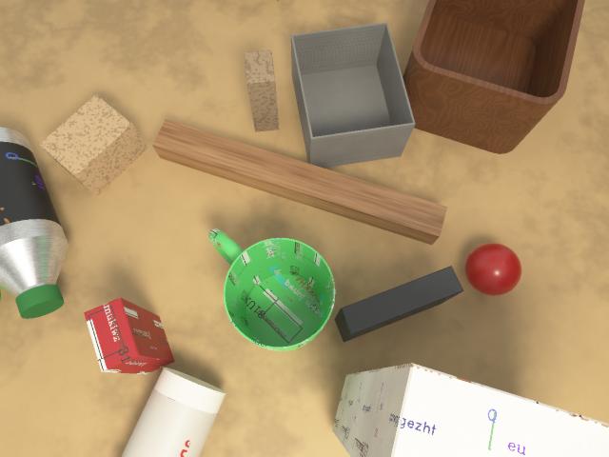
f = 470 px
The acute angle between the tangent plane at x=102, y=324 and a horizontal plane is 0 degrees.
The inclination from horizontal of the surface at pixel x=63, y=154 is 0 degrees.
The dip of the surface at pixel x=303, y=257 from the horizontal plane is 88 degrees.
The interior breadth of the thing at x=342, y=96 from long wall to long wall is 8 centimeters.
